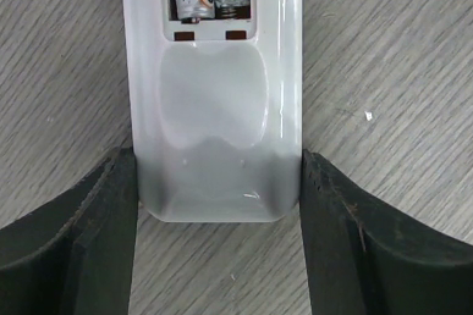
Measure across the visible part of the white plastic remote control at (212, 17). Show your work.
Actual size ~ 4.7 cm
Edge pixels: (124, 17), (302, 17)
Apparent size = 302 - 124 = 178 px
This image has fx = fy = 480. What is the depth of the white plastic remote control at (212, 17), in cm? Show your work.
Distance = focal length * actual size / apparent size = 480 * 4.7 / 178 = 12.7 cm
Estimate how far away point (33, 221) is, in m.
0.092
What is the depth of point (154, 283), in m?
0.161
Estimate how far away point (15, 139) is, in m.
0.152
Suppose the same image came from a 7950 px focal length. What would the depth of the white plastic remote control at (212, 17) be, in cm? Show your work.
Distance = focal length * actual size / apparent size = 7950 * 4.7 / 178 = 209.9 cm
